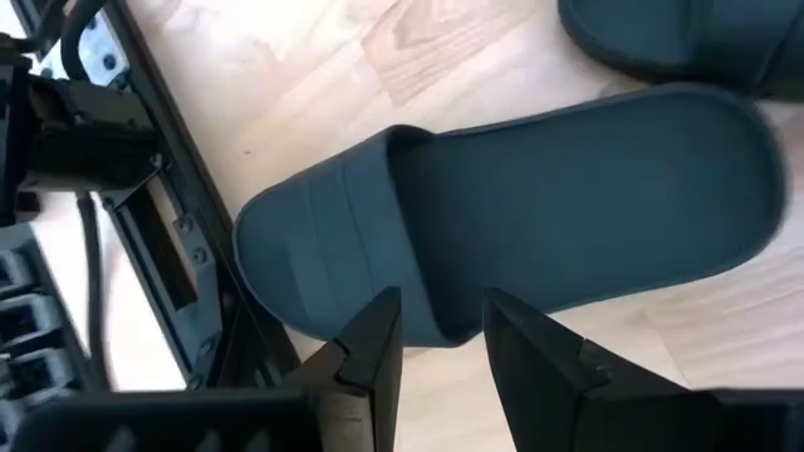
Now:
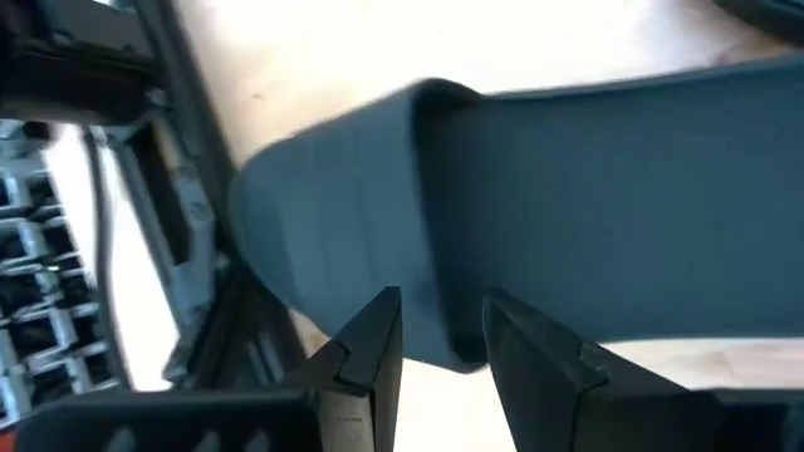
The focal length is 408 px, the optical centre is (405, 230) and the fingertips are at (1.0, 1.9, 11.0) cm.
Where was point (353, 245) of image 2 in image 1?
[348, 260]
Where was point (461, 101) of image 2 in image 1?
[421, 139]
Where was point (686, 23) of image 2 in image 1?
[573, 71]
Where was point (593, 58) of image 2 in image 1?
[511, 102]
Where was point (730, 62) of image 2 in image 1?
[608, 95]
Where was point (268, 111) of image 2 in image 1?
[258, 164]
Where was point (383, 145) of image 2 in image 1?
[368, 178]
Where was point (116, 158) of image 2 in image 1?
[113, 218]
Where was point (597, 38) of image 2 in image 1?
[512, 87]
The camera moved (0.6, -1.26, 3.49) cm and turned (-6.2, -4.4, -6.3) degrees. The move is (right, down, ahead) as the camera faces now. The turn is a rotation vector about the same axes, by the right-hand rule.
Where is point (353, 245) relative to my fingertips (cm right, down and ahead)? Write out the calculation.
Match in image 1: (348, 260)
Lens distortion: small
Without the rotation = (348, 260) rotated by (6.2, 4.4, 6.3) degrees = (379, 211)
Disparity in y = 211 − 245 = -34 px
Pixels from centre = 211 − 230 = -19 px
Depth = (focal length × move down − pixels from centre × move ahead) / disparity = (408 × (-1.26) − (-19) × 3.49) / (-34) = (-514.08 − (-66.31)) / (-34) = -447.77 / (-34) = 13.2 cm
Right of the camera = (x − centre x) × depth / focal length = (353 − 405) × 13.2 / 408 = -1.7 cm
Down from the camera = (y − centre y) × depth / focal length = (245 − 230) × 13.2 / 408 = 0.5 cm
From the fingertips = (right, down, depth) − fingertips = (-1.7, 0.5, 13.2) − (1.0, 1.9, 11.0) = (-2.7, -1.4, 2.2) cm
Between the fingers? no
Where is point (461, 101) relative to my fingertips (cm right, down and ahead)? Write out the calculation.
Match in image 1: (421, 139)
Lens distortion: small
Without the rotation = (421, 139) rotated by (6.2, 4.4, 6.3) degrees = (466, 95)
Disparity in y = 95 − 101 = -6 px, too small to triangulate
Estimated depth ≈ 14.3 cm
Right of the camera = (x − centre x) × depth / focal length = (461 − 405) × 14.3 / 408 = 2.0 cm
Down from the camera = (y − centre y) × depth / focal length = (101 − 230) × 14.3 / 408 = -4.5 cm
From the fingertips = (right, down, depth) − fingertips = (2.0, -4.5, 14.3) − (1.0, 1.9, 11.0) = (1.0, -6.4, 3.3) cm
Between the fingers? no
